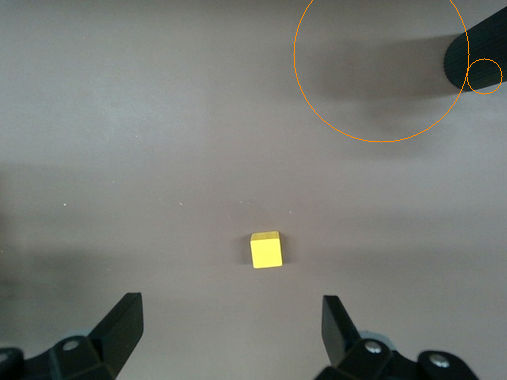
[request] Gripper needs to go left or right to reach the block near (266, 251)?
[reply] right
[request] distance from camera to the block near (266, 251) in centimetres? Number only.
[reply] 51.4
